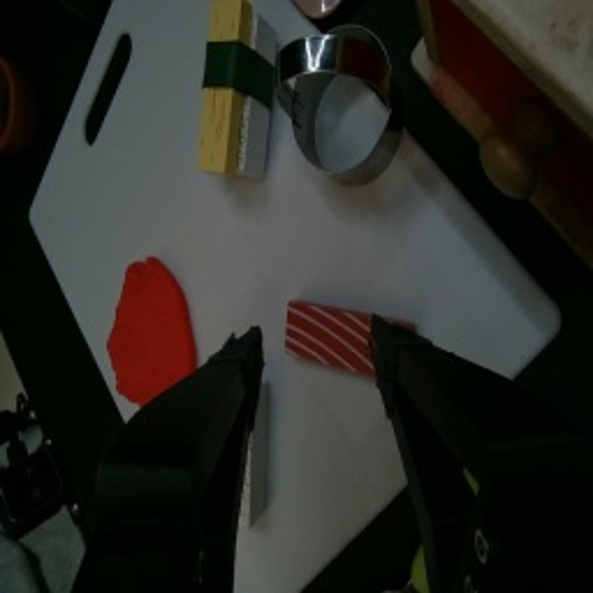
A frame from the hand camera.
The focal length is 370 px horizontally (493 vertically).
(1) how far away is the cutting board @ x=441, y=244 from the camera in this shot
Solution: It's 193 millimeters away.
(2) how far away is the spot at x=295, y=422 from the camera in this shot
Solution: It's 232 millimeters away.
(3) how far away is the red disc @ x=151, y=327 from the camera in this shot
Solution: It's 280 millimeters away.
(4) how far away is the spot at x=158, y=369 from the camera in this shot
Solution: It's 277 millimeters away.
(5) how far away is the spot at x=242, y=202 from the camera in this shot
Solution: It's 250 millimeters away.
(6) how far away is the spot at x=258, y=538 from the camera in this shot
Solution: It's 244 millimeters away.
